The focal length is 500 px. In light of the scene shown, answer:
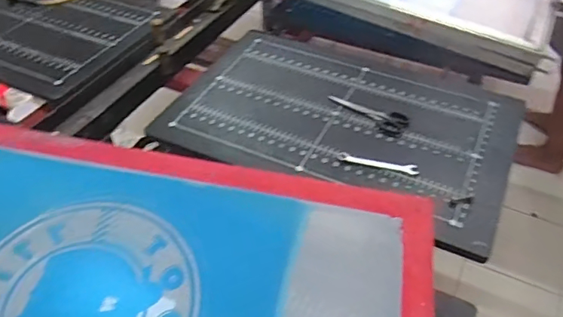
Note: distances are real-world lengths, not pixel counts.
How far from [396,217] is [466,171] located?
0.761ft

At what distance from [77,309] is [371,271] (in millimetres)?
357

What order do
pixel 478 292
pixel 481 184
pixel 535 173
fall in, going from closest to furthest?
pixel 481 184 < pixel 478 292 < pixel 535 173

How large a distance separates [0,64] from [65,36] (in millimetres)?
154

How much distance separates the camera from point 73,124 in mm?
892

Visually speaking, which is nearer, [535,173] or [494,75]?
[494,75]

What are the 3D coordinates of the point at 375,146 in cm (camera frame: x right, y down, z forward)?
(16.4, -2.0, 86.5)

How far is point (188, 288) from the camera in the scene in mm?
583

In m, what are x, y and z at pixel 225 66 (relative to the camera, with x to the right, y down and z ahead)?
(-0.119, -0.196, 1.061)

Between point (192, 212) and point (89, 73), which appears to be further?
point (89, 73)

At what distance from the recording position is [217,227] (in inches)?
24.75

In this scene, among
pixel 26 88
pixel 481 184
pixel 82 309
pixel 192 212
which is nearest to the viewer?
pixel 82 309

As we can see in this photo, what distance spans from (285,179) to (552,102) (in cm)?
176.4

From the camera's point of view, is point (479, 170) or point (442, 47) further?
point (442, 47)

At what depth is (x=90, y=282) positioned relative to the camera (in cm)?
58.4

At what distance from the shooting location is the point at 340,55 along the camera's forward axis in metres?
1.088

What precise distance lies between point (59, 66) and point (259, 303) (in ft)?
2.455

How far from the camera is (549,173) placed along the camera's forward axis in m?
2.121

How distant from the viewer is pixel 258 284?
585mm

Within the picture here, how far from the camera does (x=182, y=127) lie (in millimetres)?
894

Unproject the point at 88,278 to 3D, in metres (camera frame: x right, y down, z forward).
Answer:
(-0.229, 0.142, 0.589)

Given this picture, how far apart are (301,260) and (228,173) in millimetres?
161

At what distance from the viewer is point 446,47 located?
1068mm
